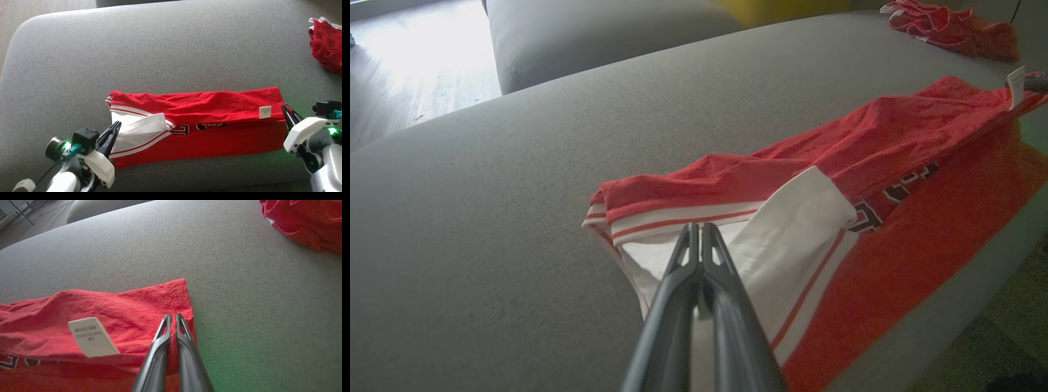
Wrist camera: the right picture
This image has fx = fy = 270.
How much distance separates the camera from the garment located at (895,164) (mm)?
It's roughly 212 mm from the lens.
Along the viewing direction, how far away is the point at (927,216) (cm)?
Somewhere near 20.5 cm.
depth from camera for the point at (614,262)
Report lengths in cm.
18.5 cm.
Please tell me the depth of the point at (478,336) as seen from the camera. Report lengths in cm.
The point at (478,336) sits about 15.7 cm away.
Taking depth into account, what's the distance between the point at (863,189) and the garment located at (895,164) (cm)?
It's about 3.9 cm.
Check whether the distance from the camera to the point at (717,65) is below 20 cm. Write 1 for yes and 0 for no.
0
